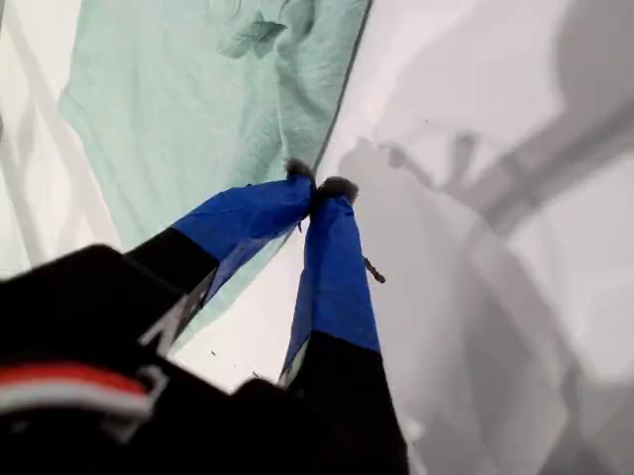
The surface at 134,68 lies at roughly 36cm from the camera.
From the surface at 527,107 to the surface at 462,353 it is 9cm.
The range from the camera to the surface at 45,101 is 56cm.
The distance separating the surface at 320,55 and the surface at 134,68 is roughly 22cm.
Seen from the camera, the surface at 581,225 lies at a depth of 15cm.
